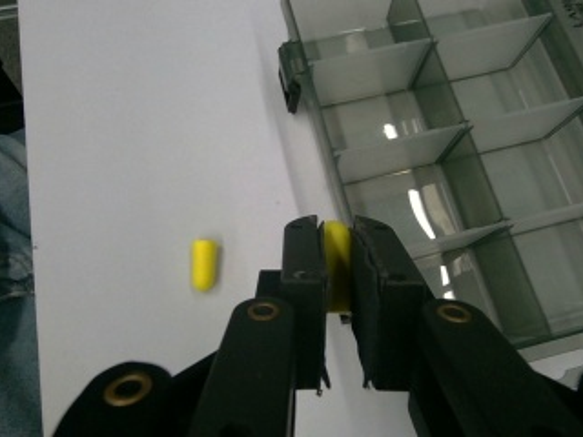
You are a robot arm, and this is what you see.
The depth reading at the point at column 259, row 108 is 23.0 centimeters.
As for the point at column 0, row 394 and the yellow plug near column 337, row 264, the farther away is the point at column 0, row 394.
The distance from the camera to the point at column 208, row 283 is 19.4 centimeters.
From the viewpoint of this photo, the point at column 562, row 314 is 19.3 centimeters away.
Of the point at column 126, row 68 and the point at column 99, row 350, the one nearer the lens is the point at column 99, row 350.
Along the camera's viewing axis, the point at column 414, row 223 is 20.8 centimeters out.
